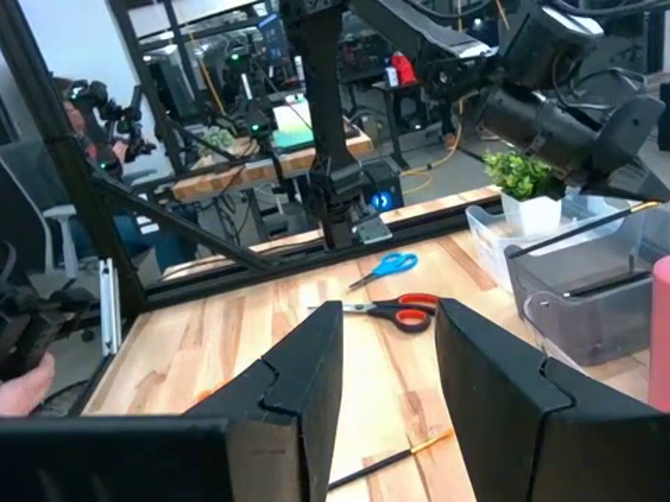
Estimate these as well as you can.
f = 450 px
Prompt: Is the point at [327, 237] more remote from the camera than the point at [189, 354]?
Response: Yes

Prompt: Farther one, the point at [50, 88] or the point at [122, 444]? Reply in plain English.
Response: Between the point at [122, 444] and the point at [50, 88], the one that lies farther from the camera is the point at [50, 88].

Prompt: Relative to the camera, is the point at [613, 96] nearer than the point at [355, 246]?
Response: Yes

